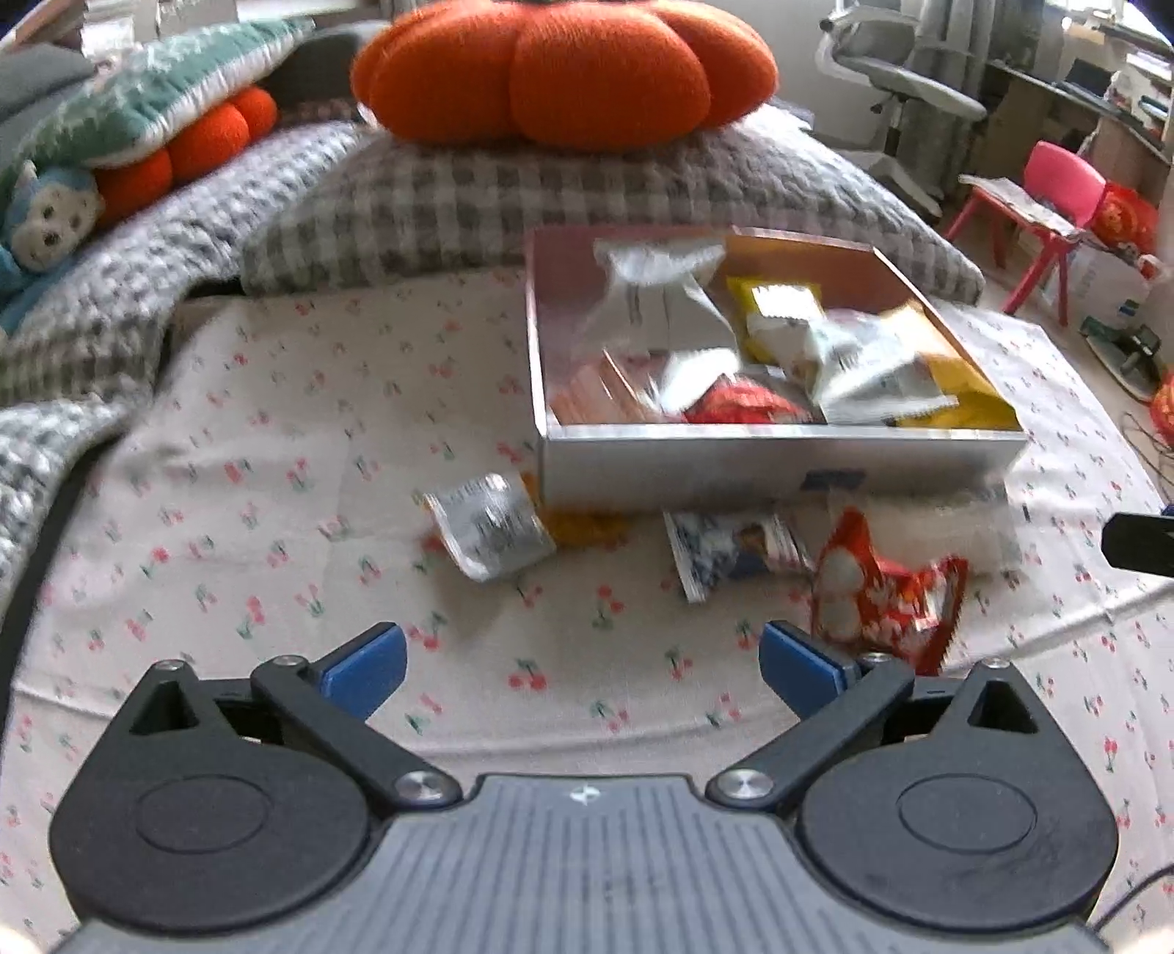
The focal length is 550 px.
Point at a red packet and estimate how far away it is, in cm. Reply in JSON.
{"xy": [884, 591], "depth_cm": 17.3}
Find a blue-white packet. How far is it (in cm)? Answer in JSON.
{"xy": [730, 550], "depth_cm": 20.6}
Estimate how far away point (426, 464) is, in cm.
25.5
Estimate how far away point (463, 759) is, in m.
0.171
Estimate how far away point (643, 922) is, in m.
0.040
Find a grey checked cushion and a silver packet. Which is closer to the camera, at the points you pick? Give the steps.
Grey checked cushion: pixel (587, 197), depth ≈ 34.8 cm
Silver packet: pixel (491, 522), depth ≈ 21.8 cm
Depths: 21.8 < 34.8
Closer to the camera: silver packet
